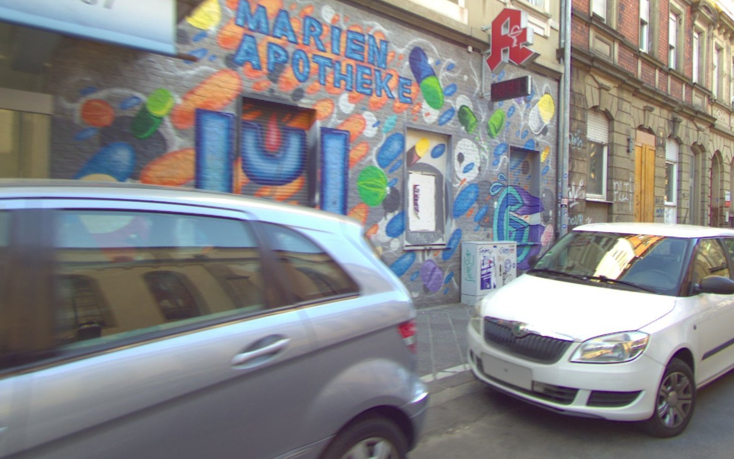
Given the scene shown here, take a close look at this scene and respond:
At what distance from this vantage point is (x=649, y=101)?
41.5 ft

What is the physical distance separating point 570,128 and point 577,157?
2.01 feet

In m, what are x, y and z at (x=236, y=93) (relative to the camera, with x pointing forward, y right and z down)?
(5.43, -1.47, -1.47)

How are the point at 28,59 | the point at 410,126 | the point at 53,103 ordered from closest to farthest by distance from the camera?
1. the point at 28,59
2. the point at 53,103
3. the point at 410,126

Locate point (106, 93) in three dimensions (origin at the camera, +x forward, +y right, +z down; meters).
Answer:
(4.58, -2.47, -1.25)

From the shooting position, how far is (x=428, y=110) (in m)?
7.41

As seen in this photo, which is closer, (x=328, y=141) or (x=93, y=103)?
(x=93, y=103)

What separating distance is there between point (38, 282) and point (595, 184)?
11762 millimetres

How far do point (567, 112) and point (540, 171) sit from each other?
119cm

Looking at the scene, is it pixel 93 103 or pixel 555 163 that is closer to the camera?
pixel 93 103

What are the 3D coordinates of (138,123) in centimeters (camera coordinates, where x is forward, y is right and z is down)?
(476, -224, -100)

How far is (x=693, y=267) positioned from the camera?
3.88 meters

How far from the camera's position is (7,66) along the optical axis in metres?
4.12

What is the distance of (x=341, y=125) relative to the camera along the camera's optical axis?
250 inches

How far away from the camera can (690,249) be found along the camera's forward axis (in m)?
4.02

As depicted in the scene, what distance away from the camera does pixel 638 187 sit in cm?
1229

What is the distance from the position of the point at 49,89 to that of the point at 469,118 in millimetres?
5859

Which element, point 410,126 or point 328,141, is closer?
point 328,141

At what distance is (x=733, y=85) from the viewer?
1751cm

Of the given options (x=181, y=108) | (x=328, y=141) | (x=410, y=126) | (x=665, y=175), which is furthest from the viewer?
(x=665, y=175)

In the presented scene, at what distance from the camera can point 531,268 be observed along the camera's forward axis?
4.83 metres

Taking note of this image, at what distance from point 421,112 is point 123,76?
4.12 metres

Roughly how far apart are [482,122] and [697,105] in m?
10.3
